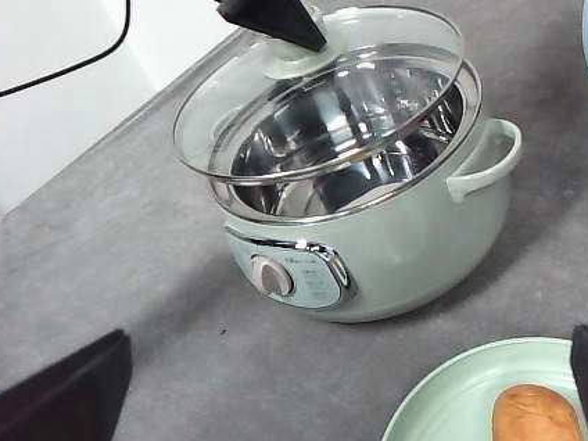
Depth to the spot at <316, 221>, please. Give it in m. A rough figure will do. 0.44
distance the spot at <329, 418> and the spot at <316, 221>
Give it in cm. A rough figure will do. 15
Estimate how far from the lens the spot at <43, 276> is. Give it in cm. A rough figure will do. 77
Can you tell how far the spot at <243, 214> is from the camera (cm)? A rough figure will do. 48
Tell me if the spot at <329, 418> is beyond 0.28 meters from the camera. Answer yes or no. yes
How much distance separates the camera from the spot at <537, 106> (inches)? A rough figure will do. 25
